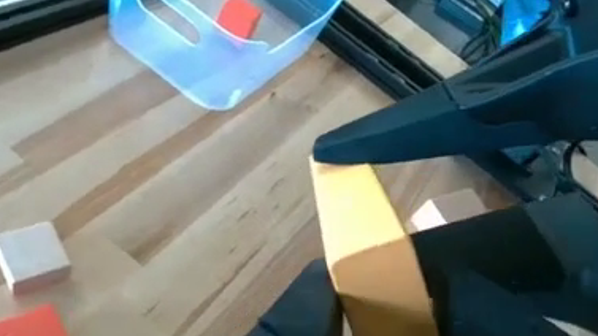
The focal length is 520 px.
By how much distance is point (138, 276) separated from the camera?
1.038 ft

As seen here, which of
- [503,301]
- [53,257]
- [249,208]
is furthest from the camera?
[249,208]

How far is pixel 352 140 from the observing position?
12.9 cm

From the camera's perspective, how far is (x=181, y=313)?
12.28 inches

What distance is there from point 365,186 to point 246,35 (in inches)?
15.69

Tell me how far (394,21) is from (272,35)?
203mm

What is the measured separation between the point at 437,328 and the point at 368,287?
16 millimetres

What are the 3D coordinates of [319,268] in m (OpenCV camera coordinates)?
(0.004, 0.019, 0.097)

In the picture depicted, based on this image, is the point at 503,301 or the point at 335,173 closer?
the point at 503,301

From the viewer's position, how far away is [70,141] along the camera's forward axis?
14.16 inches

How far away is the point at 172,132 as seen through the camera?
40.1cm

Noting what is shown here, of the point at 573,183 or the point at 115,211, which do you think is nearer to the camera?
the point at 115,211

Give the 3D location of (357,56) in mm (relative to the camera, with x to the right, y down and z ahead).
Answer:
(64, -120, 559)

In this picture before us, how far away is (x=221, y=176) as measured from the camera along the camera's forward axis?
1.285ft

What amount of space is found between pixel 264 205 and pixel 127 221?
0.099 m

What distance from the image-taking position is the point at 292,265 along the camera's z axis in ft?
1.196

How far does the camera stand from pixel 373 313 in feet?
0.290

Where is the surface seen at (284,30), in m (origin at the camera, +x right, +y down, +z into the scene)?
(-0.013, -0.142, 0.544)

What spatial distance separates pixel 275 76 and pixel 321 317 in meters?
0.435

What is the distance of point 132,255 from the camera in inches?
12.74

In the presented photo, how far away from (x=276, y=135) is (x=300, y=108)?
4.9cm

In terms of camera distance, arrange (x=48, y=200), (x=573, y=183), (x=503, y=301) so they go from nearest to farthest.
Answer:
(x=503, y=301) < (x=48, y=200) < (x=573, y=183)

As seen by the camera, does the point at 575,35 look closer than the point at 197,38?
Yes
